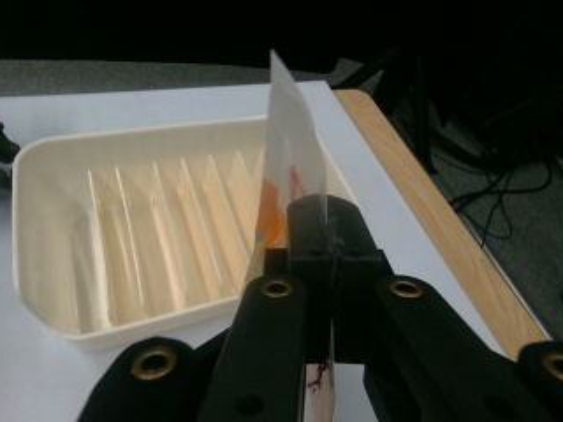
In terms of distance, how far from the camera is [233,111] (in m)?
0.473

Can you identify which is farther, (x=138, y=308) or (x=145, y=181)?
(x=145, y=181)

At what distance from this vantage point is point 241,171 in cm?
37.0

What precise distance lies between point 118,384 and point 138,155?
0.938 feet

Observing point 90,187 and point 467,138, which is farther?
point 467,138

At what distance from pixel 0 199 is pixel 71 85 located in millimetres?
1173

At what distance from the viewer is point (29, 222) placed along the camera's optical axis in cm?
25.6

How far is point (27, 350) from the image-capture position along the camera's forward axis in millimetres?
274

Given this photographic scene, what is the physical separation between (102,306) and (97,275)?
29 mm

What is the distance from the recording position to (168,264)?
0.331 m

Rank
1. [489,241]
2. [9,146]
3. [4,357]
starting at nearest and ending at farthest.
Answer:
[4,357] → [9,146] → [489,241]

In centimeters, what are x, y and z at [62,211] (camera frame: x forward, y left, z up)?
(32.2, 18.6, -0.1)

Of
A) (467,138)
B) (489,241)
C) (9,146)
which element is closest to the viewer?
(9,146)

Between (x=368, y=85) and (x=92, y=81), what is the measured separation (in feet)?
3.541

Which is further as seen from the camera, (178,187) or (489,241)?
(489,241)

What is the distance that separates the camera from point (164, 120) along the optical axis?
0.440 metres

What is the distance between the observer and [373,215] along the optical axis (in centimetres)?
42.2

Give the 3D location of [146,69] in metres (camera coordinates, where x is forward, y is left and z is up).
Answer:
(1.454, 0.515, 0.543)

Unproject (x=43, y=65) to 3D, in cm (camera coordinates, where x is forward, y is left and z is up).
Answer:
(133.8, 84.4, 51.4)

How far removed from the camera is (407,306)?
69 millimetres

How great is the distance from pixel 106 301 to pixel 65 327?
0.131 feet

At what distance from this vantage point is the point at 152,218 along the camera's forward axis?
353 millimetres

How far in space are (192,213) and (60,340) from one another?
5.81 inches
